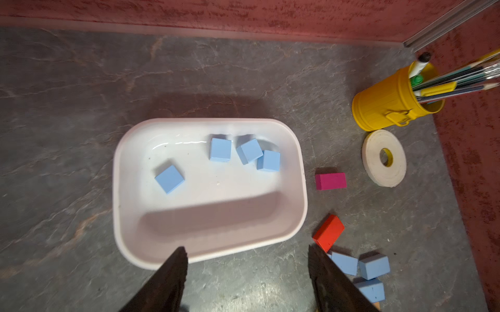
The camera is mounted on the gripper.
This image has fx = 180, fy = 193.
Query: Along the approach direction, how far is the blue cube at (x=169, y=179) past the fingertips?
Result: About 14.8 centimeters.
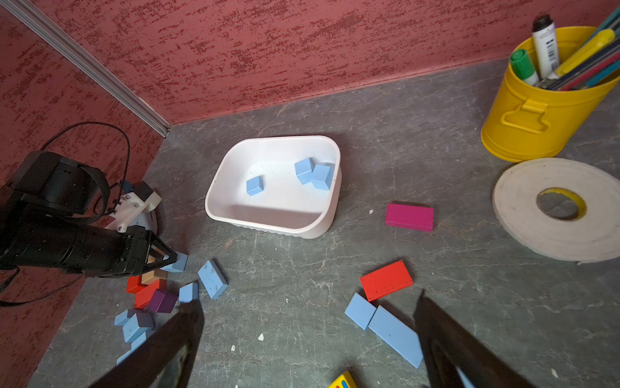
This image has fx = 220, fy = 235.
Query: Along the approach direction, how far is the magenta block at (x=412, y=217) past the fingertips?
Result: About 19.7 centimeters.
